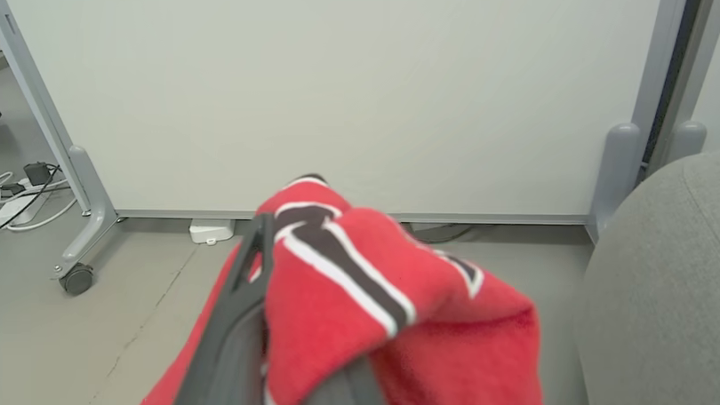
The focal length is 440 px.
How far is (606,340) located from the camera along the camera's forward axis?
0.43 m

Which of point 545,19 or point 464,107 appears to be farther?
point 464,107

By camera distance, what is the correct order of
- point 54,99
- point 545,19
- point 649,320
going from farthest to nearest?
1. point 54,99
2. point 545,19
3. point 649,320

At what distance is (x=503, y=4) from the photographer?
594 mm

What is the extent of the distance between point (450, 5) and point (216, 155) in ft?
1.50

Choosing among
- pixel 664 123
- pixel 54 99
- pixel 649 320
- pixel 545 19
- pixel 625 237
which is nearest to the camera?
pixel 649 320

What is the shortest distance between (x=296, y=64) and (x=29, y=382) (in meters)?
0.68

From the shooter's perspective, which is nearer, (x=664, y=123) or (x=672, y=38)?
(x=672, y=38)

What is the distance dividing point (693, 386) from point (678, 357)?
1.00 inches

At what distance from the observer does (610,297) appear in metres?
0.44

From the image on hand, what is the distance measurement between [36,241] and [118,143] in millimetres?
420

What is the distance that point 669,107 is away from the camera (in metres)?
0.66

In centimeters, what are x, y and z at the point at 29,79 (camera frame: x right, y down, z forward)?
(-62.4, -23.6, 72.4)

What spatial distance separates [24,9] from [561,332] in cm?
100.5

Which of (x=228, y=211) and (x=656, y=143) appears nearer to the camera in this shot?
(x=656, y=143)

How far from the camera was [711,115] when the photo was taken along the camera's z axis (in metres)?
0.66

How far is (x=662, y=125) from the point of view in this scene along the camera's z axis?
2.222ft

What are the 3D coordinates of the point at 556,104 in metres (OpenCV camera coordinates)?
(0.273, -0.139, 0.666)

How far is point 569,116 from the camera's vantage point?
2.216ft

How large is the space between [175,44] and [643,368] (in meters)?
0.70

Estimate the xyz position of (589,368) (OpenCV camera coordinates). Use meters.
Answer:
(0.226, 0.166, 0.469)

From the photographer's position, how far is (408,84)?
668mm

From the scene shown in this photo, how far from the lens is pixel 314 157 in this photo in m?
0.76
